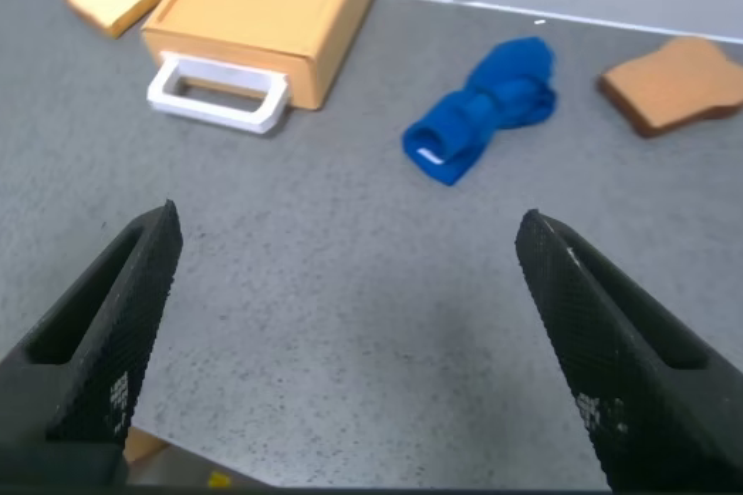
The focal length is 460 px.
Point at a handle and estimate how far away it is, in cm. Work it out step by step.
Location: (182, 66)
Endpoints: (212, 121), (224, 63)
Size in pixels = √((224 − 212)² + (121 − 63)²) = 59 px
Actual size ≈ 6.4 cm
Distance = focal length × actual size ÷ size in pixels = 460 × 6.4 ÷ 59 = 49.9 cm
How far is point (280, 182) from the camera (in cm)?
47.0
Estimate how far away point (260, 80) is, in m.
0.476
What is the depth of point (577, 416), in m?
0.344
